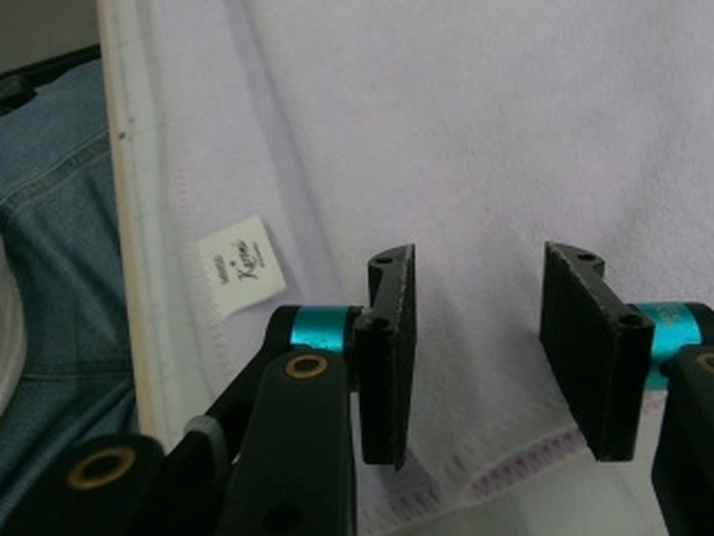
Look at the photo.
1. How much jaw opening does the label require? Report lengths in cm. No need to be exact. Don't use digits.
two centimetres
2. How far is the label from where the picture was taken? Report lengths in cm. No need to be exact. Don't use digits.
fifteen centimetres
